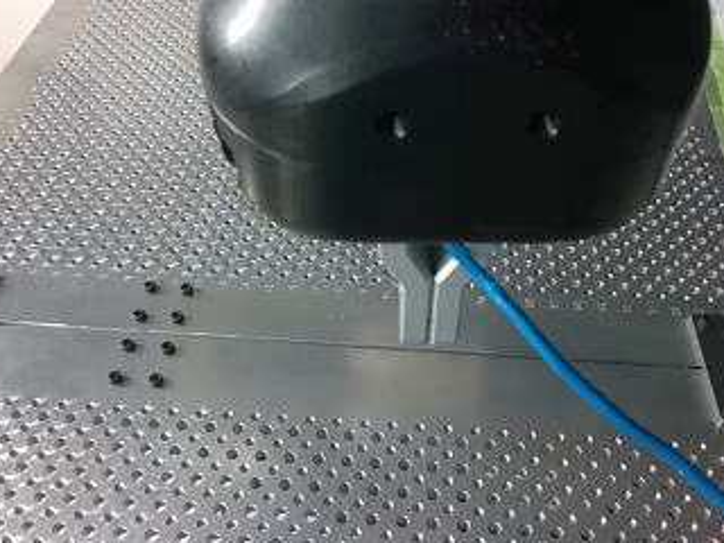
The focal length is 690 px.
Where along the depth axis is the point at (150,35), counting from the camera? about 85.2cm
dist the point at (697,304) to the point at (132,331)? about 46.3cm
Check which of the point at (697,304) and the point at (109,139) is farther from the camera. the point at (109,139)
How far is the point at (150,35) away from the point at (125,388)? about 51.0cm
